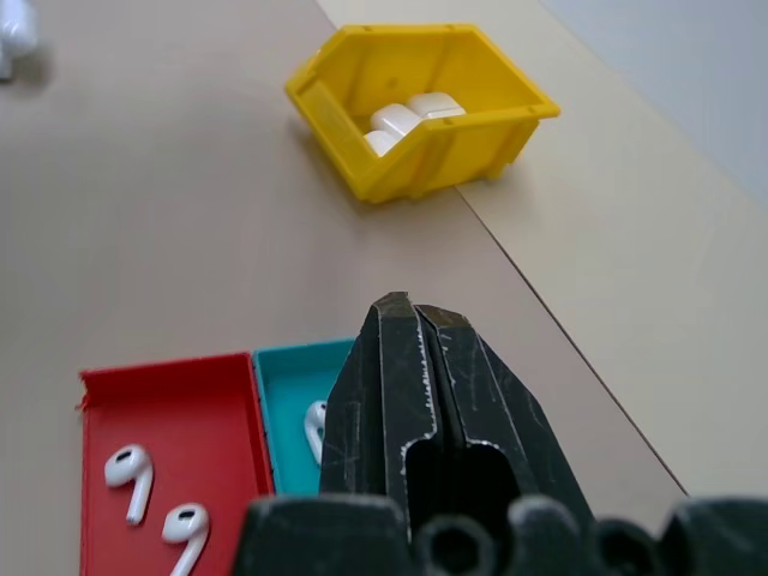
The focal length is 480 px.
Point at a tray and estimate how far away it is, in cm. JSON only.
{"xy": [190, 411], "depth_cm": 22.7}
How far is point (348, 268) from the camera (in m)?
0.309
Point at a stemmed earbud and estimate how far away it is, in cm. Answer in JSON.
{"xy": [129, 465], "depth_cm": 19.9}
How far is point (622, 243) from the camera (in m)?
0.423
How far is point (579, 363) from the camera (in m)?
0.325
